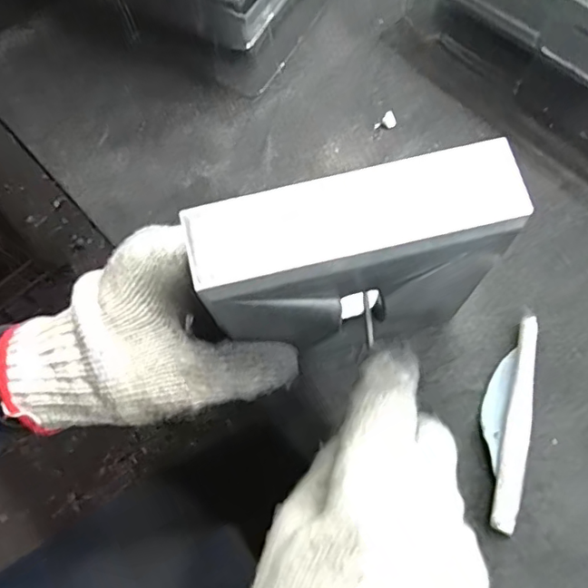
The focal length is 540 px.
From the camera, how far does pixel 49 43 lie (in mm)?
416

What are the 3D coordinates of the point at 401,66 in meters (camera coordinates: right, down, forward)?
(0.079, -0.165, 0.397)

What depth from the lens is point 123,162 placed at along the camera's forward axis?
0.378 m

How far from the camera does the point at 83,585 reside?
1.184ft

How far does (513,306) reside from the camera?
0.323m

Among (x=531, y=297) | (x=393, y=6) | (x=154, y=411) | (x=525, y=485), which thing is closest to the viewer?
(x=154, y=411)

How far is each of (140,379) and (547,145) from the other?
0.992 feet

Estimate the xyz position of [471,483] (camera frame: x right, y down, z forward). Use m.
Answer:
(0.097, 0.103, 0.291)

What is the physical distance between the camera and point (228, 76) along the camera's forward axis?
39.4 cm

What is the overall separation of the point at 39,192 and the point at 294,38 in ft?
3.290

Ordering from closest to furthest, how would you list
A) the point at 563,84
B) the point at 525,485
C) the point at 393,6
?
the point at 525,485 < the point at 563,84 < the point at 393,6

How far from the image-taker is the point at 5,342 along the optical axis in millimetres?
275

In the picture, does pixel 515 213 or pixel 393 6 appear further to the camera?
pixel 393 6

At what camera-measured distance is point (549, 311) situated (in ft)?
1.054

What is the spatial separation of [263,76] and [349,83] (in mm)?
62

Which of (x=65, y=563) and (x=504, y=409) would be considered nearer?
(x=504, y=409)

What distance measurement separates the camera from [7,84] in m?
0.410

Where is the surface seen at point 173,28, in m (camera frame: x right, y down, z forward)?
(-0.084, -0.187, 0.389)

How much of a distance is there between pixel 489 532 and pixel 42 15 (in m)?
0.462

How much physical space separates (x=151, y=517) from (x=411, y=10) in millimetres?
429

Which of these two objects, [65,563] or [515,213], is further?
[65,563]

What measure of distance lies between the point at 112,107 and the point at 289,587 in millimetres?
342

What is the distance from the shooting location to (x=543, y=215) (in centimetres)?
34.3
